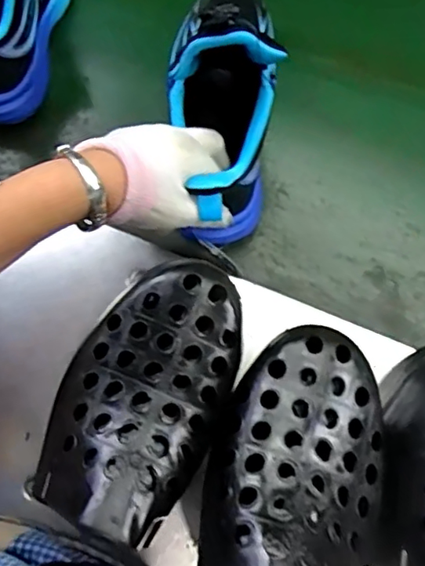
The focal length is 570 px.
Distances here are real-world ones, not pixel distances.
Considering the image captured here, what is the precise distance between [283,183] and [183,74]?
142 millimetres

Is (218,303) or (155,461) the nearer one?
(155,461)

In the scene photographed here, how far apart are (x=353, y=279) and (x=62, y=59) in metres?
0.356

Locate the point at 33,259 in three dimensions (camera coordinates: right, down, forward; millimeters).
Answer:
(-151, -20, 478)

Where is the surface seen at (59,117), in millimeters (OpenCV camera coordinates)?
(-150, -162, 547)

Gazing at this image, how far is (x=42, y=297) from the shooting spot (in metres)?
0.471

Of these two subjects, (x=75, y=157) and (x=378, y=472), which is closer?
(x=378, y=472)

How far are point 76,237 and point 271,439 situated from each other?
0.279 meters

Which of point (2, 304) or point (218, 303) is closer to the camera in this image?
point (218, 303)

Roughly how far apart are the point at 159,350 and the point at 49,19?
0.408 m

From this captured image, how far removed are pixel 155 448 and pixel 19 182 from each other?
17.9cm

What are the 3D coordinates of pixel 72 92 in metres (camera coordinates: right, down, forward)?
(-0.139, -0.189, 0.555)

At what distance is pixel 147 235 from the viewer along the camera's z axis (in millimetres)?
486

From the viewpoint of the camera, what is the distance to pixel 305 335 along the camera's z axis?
0.306 m

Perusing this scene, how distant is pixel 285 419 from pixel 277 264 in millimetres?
234

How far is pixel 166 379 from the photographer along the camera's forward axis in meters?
0.293

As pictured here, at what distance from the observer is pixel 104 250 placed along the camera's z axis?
0.484m

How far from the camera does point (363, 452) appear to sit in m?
0.292

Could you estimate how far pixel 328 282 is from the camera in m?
0.492

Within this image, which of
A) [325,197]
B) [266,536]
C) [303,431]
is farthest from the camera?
[325,197]

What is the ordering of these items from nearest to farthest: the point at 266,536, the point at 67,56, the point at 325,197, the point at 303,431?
1. the point at 266,536
2. the point at 303,431
3. the point at 325,197
4. the point at 67,56

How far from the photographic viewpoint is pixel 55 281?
18.73 inches

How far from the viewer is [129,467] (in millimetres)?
270
